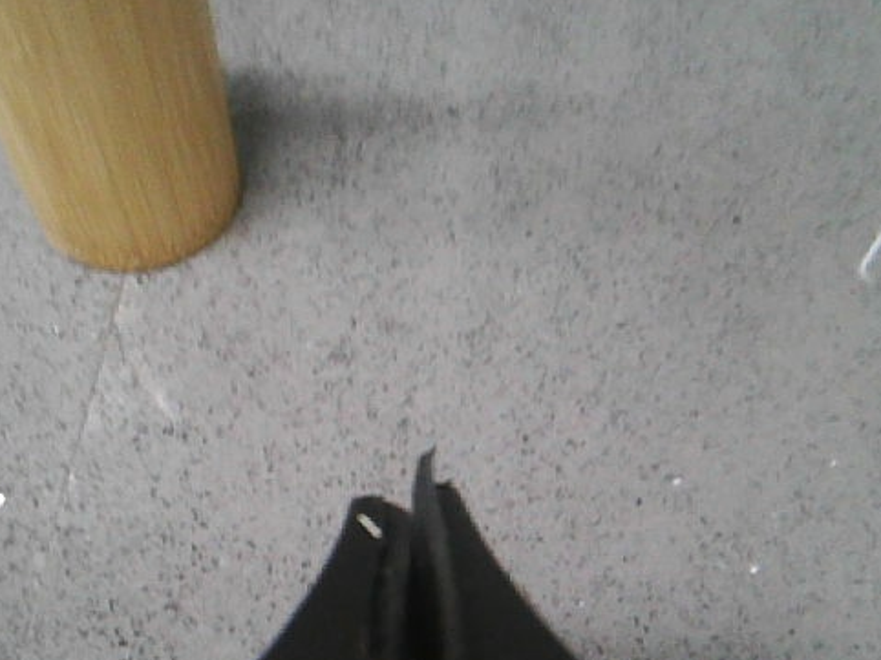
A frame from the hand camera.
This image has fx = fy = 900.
Prompt: Is the bamboo cup positioned to the left or right of the gripper in this frame?
Response: left

Prompt: How much more forward travel do the fingers need to be level with the bamboo cup? (Unit: centimeters)
Response: 16.6

